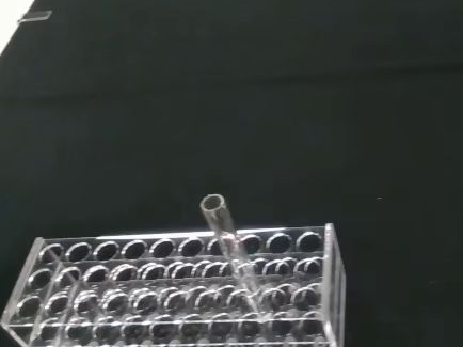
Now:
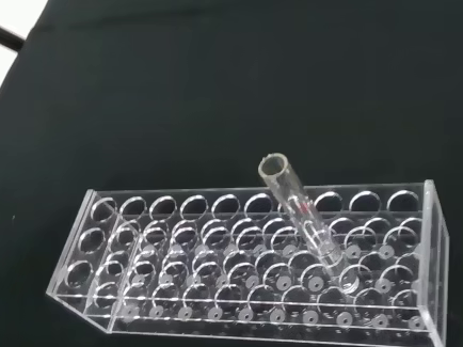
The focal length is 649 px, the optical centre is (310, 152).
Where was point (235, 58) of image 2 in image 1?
[163, 133]
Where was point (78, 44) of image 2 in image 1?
[14, 119]
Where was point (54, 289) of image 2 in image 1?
[7, 320]
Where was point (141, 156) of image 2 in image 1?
[76, 215]
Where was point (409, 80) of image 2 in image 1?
[312, 153]
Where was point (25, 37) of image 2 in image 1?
out of view
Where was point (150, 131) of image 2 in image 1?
[85, 194]
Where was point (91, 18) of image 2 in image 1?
[26, 97]
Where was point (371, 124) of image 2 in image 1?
[282, 187]
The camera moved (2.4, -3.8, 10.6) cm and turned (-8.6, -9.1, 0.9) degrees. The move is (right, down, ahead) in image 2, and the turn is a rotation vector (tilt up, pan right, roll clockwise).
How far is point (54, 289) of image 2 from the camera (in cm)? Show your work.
Match in image 1: (7, 320)
Lens distortion: small
Corrected for the turn = (7, 320) rotated by (8.6, 9.1, -0.9) degrees = (133, 216)
Shift in x = 133 - 54 = 79 px
Pixels from centre = 133 - 310 = -177 px
Depth = (focal length * move right - pixels from centre * move ahead) / shift = (649 * 2.4 - (-177) * 10.6) / 79 = (1557.6 - (-1876.2)) / 79 = 3433.8 / 79 = 43.5 cm
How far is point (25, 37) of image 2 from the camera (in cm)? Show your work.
Match in image 1: out of view, so can't triangulate
Estimated depth: about 74.8 cm
